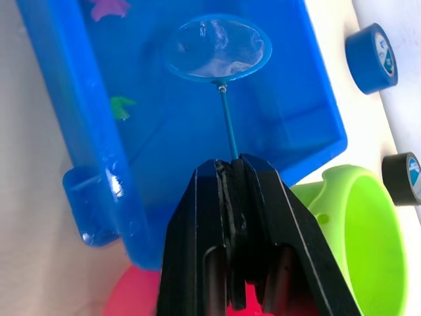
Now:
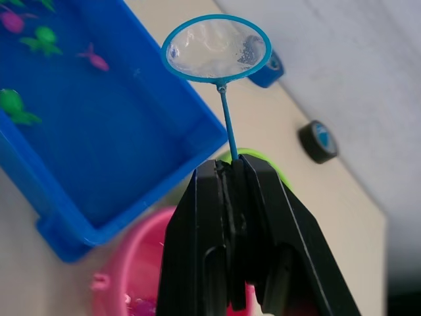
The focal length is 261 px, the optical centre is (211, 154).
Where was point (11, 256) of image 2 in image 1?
[14, 187]
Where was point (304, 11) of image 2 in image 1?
out of view
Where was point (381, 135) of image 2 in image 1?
out of view
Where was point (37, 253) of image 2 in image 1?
[48, 195]
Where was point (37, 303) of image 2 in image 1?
[27, 263]
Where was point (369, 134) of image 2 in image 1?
out of view
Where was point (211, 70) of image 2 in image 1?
moved
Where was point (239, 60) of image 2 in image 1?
moved
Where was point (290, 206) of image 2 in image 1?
on the gripper
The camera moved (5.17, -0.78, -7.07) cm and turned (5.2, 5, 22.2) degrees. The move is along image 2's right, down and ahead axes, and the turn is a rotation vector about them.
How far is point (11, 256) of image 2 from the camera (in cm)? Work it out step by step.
In image 1: (14, 187)
Lens distortion: small
Corrected for the turn = (14, 187) rotated by (-5.2, -5, -22.2) degrees = (5, 299)
Shift in y = 299 - 256 = 43 px
Pixels from centre = 299 - 154 = 145 px
Depth = (focal length * move down - pixels from centre * move ahead) / shift = (261 * (-0.78) - 145 * (-7.07)) / 43 = (-203.58 - (-1025.15)) / 43 = 821.57 / 43 = 19.1 cm
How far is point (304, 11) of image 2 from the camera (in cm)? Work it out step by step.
In image 1: out of view, so can't triangulate
Depth by eye ≈ 61.6 cm
